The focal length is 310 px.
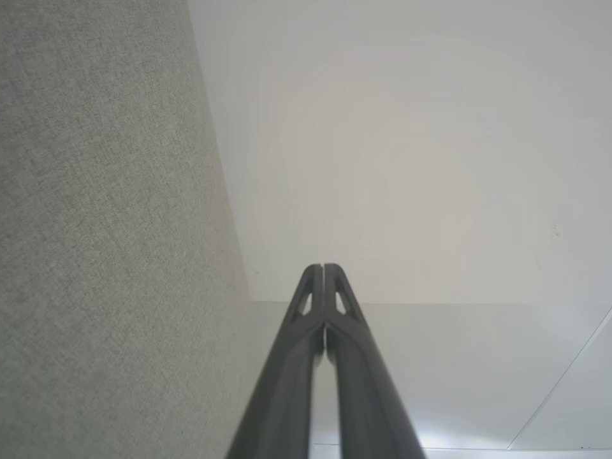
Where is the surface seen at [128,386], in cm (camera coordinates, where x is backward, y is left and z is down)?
(-20.6, 11.3, 10.1)

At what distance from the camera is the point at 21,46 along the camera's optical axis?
0.421 feet

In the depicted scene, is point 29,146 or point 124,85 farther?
point 124,85

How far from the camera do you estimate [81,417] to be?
17.0 centimetres

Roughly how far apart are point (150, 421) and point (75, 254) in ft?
0.471

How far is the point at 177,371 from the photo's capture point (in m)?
0.265

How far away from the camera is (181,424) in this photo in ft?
0.907

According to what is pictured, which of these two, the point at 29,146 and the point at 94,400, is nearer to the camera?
the point at 29,146

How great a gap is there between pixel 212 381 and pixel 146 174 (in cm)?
23.7

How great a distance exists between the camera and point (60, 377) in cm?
15.6

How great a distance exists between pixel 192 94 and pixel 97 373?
0.240 meters

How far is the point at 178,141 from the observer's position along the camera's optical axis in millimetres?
263

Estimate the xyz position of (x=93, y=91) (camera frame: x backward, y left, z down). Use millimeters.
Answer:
(-169, 115, -75)

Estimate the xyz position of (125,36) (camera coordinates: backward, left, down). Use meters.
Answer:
(-0.194, 0.114, -0.122)

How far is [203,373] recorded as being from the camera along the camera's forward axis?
317 millimetres

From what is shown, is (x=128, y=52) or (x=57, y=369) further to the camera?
(x=128, y=52)

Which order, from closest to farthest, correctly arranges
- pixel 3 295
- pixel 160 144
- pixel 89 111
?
pixel 3 295 → pixel 89 111 → pixel 160 144

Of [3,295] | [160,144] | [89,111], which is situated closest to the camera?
[3,295]

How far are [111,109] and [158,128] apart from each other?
5.0 cm

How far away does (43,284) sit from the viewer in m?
0.144

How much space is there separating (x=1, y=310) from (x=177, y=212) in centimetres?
14.2

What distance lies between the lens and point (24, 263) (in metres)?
0.135

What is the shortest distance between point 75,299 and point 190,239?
0.414ft
